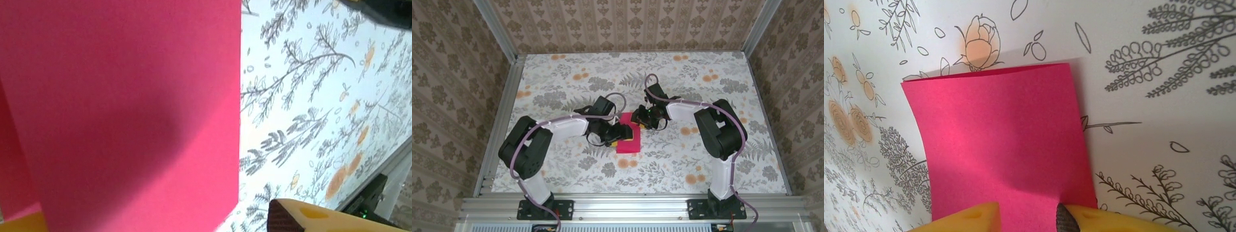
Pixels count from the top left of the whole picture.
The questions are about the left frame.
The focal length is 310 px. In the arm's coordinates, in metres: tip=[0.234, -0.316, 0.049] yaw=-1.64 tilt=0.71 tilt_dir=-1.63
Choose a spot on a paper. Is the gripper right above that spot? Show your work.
Paper: pixel (117, 67)
Going straight down, the gripper lands at: (139, 178)
Error right in the image: about -0.003 m
Error up in the image: about 0.041 m
Image right, in the arm's axes = (cos(yaw), sin(yaw)) = (cos(-1.64), sin(-1.64)) = (-0.069, -0.998)
Image up, in the arm's axes = (-sin(yaw), cos(yaw)) = (0.998, -0.069)
Move = error right * image right + error up * image up = -0.003 * (-0.069, -0.998) + 0.041 * (0.998, -0.069) = (0.041, 0.000) m
Goal = tip + move = (0.234, -0.316) + (0.041, 0.000) = (0.275, -0.316) m
Distance to move = sqrt(0.041^2 + 0.000^2) = 0.041 m
Lined up (within 0.02 m)? 0.041 >= 0.02, so no
